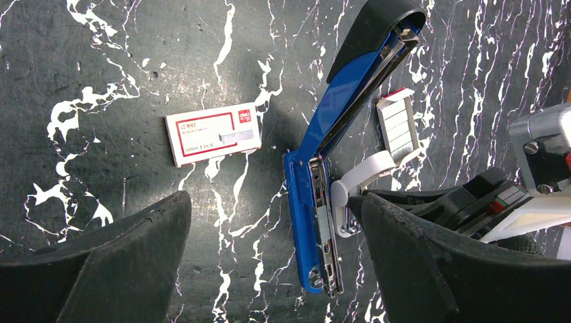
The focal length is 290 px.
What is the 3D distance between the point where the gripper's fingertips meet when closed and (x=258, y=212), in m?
0.122

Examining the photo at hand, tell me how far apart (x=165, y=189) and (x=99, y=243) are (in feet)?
0.494

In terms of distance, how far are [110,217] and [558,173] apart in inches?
10.42

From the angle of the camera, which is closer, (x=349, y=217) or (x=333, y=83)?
(x=333, y=83)

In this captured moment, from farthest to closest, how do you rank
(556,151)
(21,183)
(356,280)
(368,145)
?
(356,280)
(368,145)
(21,183)
(556,151)

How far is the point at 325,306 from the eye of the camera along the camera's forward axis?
0.324m

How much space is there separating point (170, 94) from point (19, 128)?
0.094 m

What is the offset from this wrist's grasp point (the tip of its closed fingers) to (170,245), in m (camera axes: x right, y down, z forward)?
(-0.043, 0.016, -0.029)

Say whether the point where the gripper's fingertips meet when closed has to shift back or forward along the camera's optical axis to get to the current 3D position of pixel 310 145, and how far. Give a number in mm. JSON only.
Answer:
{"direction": "forward", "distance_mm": 86}

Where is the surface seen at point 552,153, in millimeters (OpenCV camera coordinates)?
(121, -5, 128)

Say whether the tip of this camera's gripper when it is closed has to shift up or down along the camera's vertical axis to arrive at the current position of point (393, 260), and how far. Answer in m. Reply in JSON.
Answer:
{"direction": "down", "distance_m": 0.018}

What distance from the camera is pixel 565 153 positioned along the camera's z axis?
12.4 cm

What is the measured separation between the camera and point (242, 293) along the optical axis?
0.273m

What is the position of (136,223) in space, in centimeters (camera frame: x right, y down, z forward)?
(-4.9, 2.0, 9.8)

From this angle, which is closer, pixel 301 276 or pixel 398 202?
pixel 398 202

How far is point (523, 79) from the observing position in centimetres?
43.9

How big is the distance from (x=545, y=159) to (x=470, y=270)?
0.343 ft

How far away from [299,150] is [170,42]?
131 mm

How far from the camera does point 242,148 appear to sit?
234mm

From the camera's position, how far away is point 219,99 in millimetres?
235

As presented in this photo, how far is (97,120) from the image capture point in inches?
7.84

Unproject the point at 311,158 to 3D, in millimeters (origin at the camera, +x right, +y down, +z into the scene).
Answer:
(26, -5, 243)

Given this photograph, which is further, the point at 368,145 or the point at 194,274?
the point at 368,145

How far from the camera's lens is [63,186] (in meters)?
0.196

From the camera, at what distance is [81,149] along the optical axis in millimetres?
197

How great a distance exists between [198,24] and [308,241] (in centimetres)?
21.2

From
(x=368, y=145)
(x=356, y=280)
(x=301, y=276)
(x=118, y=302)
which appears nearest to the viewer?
(x=118, y=302)
